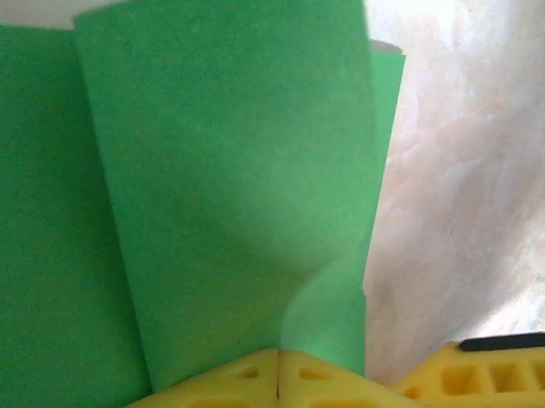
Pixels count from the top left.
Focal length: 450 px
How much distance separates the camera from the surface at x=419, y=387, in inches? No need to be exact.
5 inches from the camera.
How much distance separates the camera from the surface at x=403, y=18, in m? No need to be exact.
The depth is 0.09 meters.
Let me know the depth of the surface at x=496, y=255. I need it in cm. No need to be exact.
Maybe 17 centimeters.
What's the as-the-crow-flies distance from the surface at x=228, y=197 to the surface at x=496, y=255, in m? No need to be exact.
I'd say 0.13 meters.
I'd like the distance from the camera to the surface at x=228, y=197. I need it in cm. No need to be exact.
Around 7 centimeters.
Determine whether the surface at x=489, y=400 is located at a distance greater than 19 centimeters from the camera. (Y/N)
N
